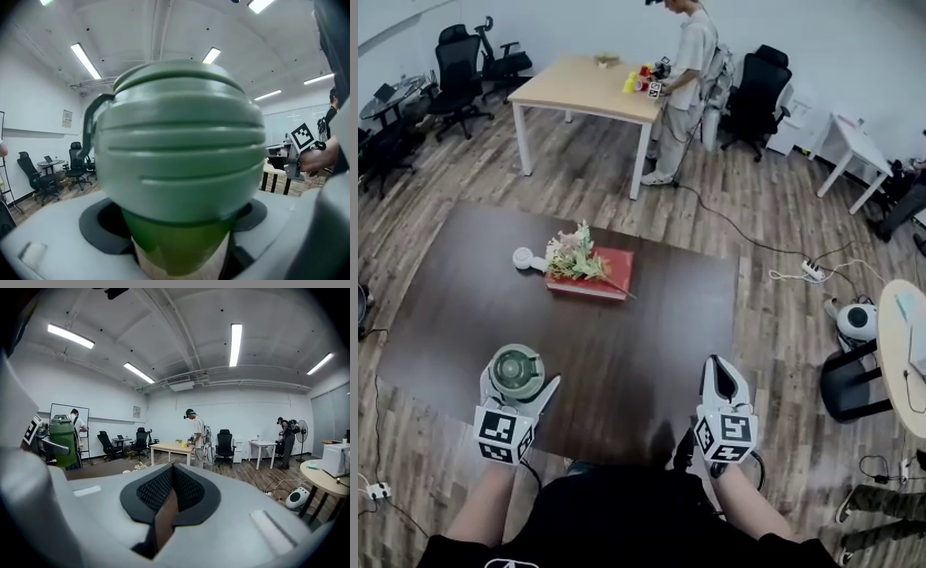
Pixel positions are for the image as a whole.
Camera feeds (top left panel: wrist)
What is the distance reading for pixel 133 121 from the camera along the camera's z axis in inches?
3.84

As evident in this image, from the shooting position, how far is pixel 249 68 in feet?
7.649

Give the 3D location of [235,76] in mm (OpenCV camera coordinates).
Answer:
(2469, -2660, 2929)

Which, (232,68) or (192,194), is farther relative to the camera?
(232,68)

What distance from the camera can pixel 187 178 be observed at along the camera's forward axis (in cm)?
9.1

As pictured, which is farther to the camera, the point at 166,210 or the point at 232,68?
the point at 232,68

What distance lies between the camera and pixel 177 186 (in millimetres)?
89

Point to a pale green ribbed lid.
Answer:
[182,140]

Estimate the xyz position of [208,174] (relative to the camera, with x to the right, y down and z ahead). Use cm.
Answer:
(3.6, 3.7, 9.1)

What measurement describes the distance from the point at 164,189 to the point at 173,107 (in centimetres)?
8.7

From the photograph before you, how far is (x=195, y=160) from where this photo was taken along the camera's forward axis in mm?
90

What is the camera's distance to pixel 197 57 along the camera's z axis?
2.277 m

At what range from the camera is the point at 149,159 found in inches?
3.63

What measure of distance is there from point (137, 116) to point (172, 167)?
66 millimetres

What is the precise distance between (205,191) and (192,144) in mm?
54

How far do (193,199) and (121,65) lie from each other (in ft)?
12.018

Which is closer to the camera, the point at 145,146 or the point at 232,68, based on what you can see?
the point at 145,146

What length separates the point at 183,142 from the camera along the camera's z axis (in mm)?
92
